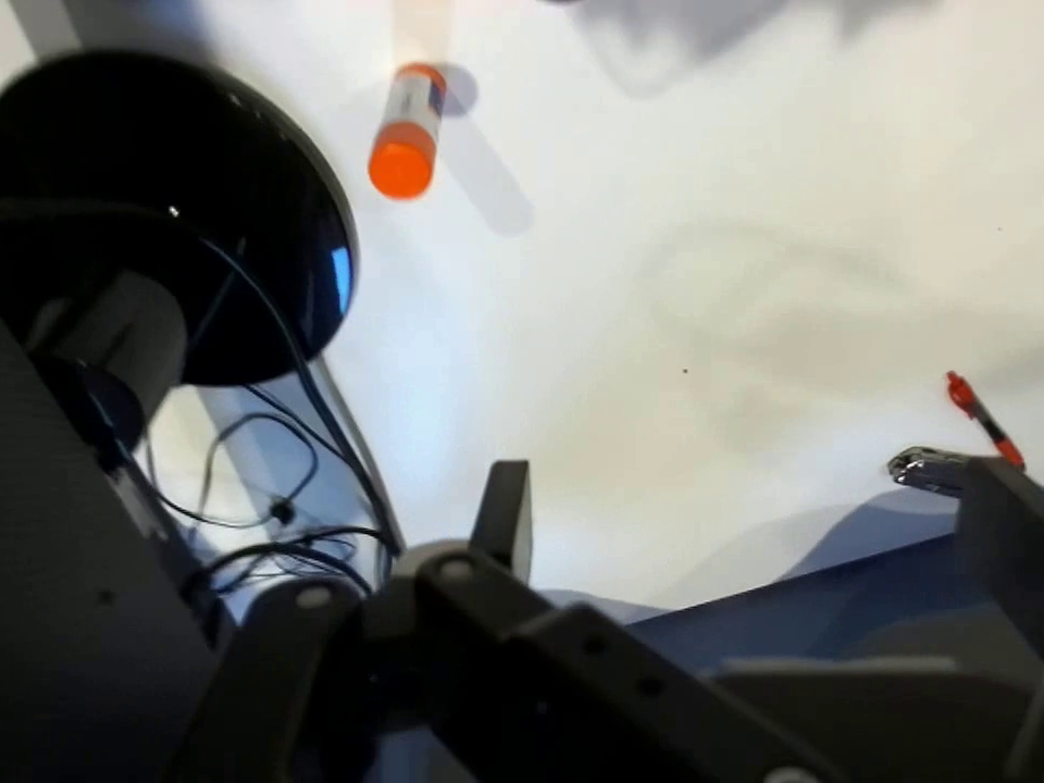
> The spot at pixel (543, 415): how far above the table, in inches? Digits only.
0
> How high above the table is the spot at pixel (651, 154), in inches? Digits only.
0
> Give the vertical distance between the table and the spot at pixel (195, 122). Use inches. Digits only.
1
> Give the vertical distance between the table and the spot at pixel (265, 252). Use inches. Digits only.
1
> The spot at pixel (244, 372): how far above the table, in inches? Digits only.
1
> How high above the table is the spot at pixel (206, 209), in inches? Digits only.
1
